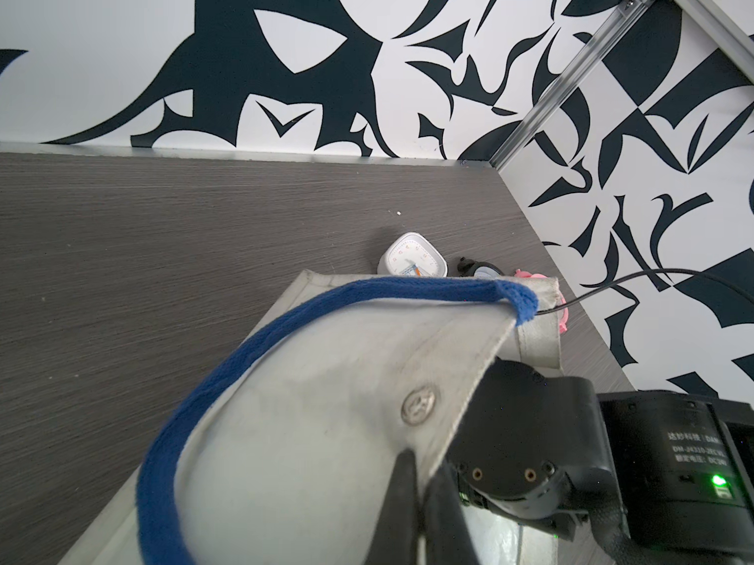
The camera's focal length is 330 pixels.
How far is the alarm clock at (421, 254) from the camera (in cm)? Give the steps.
True size ~ 9.1 cm
Edges: (385, 252), (442, 256)
Apparent size = sqrt((442 - 385)**2 + (256 - 252)**2) = 57 px
Distance from the camera = focal length * true size / apparent size = 330 * 9.1 / 57 = 52.7 cm
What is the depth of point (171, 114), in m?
0.41
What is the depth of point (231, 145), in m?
0.48
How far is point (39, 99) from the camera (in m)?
0.34
